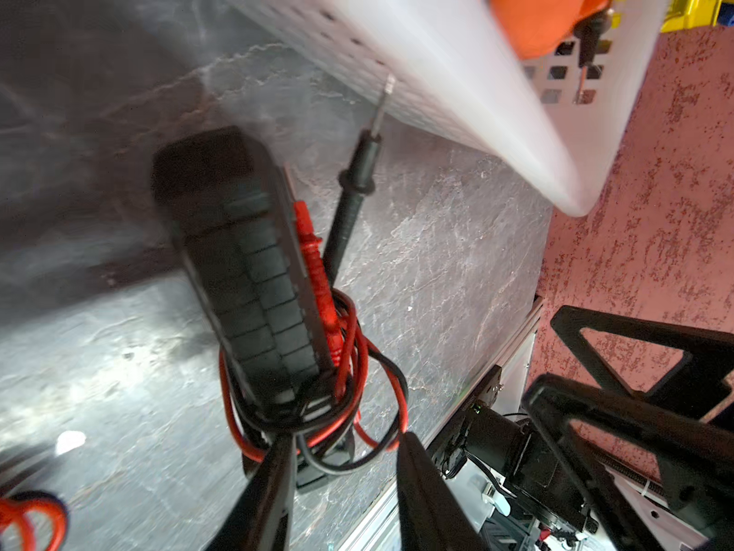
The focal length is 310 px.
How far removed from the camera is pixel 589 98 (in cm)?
15.0

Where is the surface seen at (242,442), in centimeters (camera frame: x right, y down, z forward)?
(-4.1, 5.1, 9.8)

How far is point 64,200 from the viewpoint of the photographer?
0.293ft

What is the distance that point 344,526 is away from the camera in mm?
281

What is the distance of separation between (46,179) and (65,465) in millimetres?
97

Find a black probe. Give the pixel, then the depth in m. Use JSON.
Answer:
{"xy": [351, 201], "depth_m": 0.099}

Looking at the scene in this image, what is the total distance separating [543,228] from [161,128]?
53.1 cm

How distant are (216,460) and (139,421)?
0.05 meters

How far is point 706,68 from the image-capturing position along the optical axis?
1.361 feet

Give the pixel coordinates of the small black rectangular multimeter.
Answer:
(241, 267)

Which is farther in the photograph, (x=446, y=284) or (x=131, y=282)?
(x=446, y=284)

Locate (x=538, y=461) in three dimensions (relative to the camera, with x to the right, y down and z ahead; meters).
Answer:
(0.185, 0.190, 0.352)

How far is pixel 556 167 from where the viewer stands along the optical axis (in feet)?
0.28

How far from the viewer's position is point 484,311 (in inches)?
16.04

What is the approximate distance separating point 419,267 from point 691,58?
47.1 cm

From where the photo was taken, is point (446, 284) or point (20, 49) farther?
point (446, 284)

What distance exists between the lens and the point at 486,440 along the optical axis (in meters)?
0.40

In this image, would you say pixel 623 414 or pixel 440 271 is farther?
pixel 440 271

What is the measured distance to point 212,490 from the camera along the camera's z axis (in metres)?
0.16
